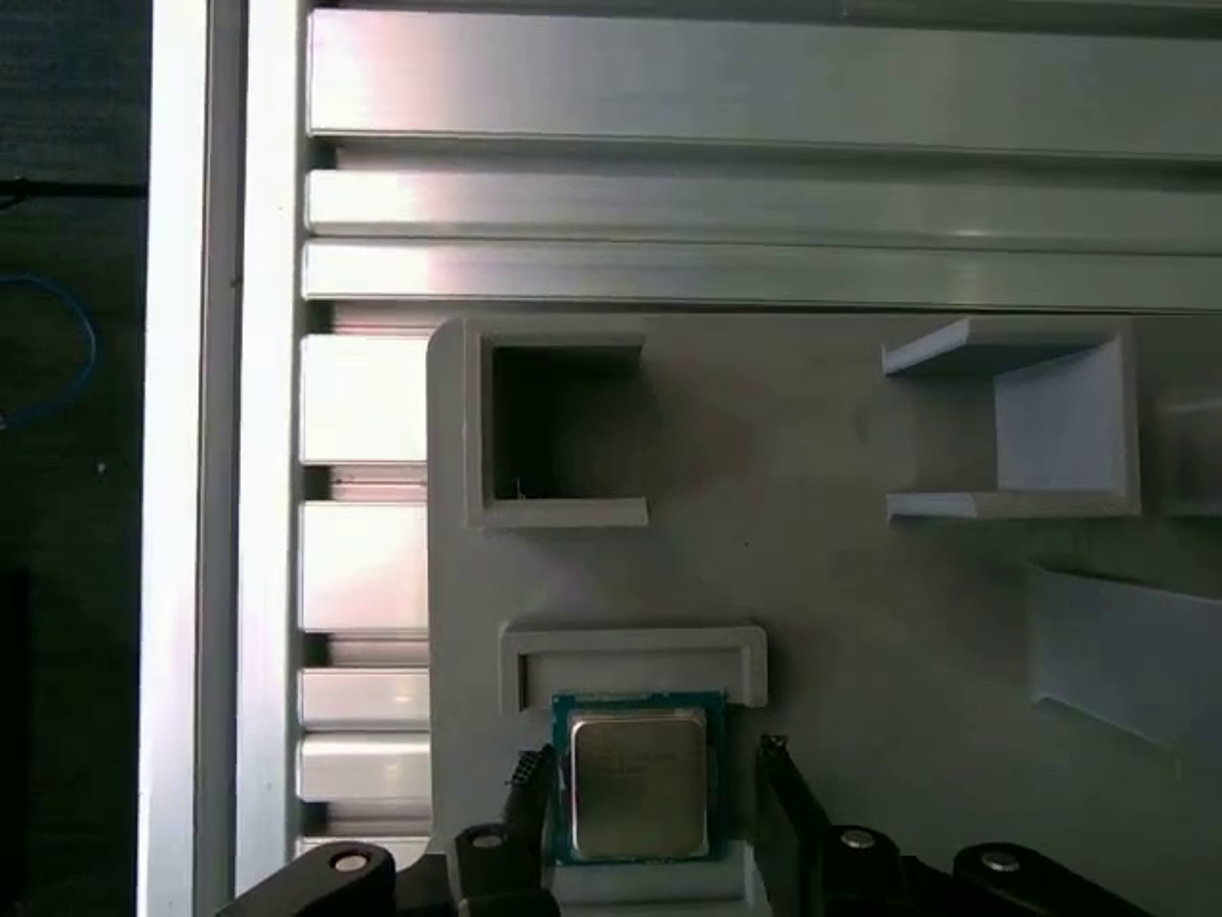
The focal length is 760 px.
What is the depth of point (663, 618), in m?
0.18
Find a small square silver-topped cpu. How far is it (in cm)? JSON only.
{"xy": [638, 803], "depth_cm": 16.1}
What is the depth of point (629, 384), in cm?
17.7
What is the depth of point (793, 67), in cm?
18.6
